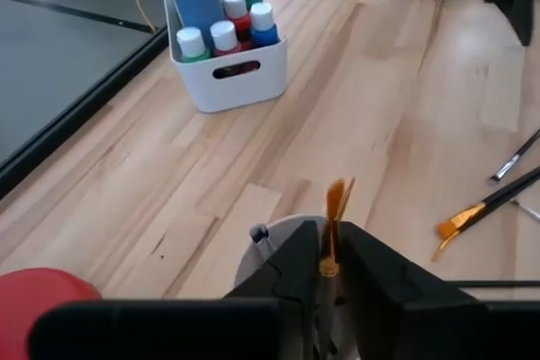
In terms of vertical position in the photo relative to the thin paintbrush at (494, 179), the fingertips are further down.
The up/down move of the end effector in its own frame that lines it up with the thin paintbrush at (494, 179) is 6 cm down.
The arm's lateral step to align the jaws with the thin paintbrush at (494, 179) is 20 cm to the right.
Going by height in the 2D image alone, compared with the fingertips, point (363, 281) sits lower.
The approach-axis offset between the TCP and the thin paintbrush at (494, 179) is 23 cm.
